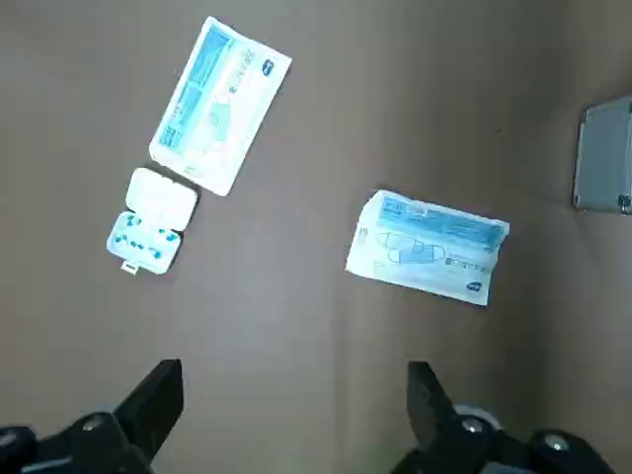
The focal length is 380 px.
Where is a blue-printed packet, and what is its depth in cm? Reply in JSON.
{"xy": [233, 74], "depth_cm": 60.1}
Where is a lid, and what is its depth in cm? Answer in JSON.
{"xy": [156, 197], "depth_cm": 62.8}
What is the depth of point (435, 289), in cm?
63.8
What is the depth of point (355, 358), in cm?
66.9
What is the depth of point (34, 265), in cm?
66.2
